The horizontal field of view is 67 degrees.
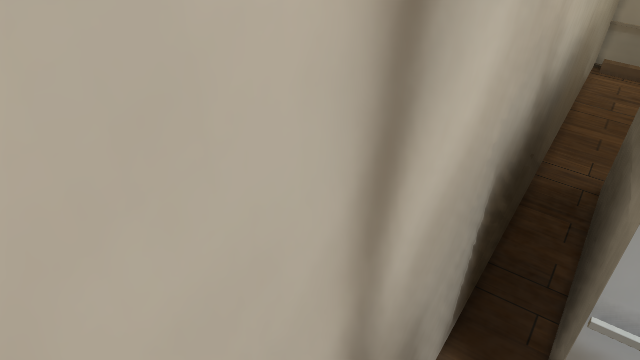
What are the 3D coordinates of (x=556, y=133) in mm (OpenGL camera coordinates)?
(1218, 239, -2502)

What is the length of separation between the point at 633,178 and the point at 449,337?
0.664 metres

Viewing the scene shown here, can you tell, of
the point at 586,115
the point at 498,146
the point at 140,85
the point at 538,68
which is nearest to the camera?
the point at 140,85

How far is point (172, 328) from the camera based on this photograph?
0.808ft

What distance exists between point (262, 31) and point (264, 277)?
0.519ft

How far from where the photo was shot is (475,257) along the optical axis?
1.326m

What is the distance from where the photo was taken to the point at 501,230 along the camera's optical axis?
173.6 cm

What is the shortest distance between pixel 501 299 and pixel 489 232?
31.8cm

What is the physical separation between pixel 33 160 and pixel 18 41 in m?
0.037

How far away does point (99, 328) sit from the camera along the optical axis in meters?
0.202

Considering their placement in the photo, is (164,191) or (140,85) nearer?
(140,85)

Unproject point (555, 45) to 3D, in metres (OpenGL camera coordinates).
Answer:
(0.566, 0.323, -1.168)

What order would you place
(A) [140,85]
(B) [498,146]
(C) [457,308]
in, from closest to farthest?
(A) [140,85] → (B) [498,146] → (C) [457,308]

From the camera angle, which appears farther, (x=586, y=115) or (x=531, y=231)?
(x=586, y=115)

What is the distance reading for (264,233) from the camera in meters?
0.292

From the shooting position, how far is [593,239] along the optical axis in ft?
5.091

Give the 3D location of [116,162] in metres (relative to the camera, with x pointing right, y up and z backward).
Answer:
(-0.075, 0.006, -0.179)

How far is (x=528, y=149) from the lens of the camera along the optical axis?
1.520 m

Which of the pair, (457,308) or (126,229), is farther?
(457,308)

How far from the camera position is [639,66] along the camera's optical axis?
3.319 meters

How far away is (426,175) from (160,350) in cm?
39.4

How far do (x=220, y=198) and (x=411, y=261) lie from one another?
0.467m

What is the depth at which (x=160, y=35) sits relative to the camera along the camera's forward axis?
0.176 metres
